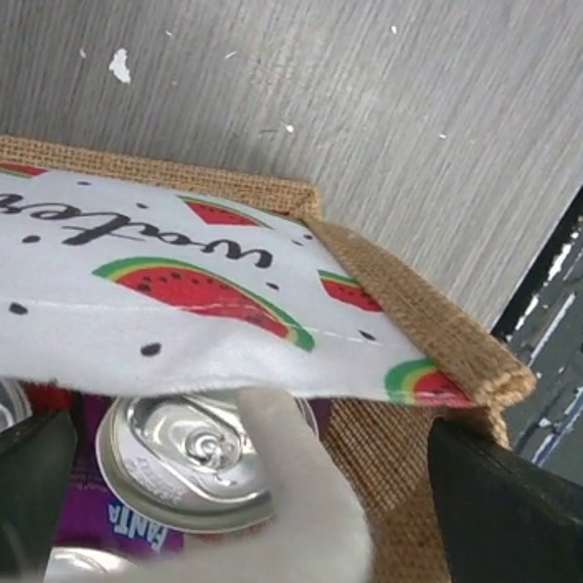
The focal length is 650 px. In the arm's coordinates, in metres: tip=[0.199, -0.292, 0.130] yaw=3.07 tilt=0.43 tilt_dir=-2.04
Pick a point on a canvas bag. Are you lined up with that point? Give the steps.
Canvas bag: pixel (463, 355)
Going straight down, the gripper lands at: (199, 251)
Offset right in the image ≈ 0.041 m
Offset up in the image ≈ 0.023 m, after correcting for the viewing angle (in raw pixels, the point is below the landing spot)
Image right, in the arm's axes = (cos(yaw), sin(yaw)) = (cos(3.07), sin(3.07)) = (-0.997, 0.072)
Image up, in the arm's axes = (-sin(yaw), cos(yaw)) = (-0.072, -0.997)
Move = offset right × image right + offset up × image up = 0.041 × (-0.997, 0.072) + 0.023 × (-0.072, -0.997) = (-0.043, -0.020) m
Target = tip + move = (0.199, -0.292) + (-0.043, -0.020) = (0.156, -0.312) m
Length of the move = √((-0.043)² + (-0.020)²) = 0.047 m
Lined up (within 0.02 m)? 0.047 ≥ 0.02, so no
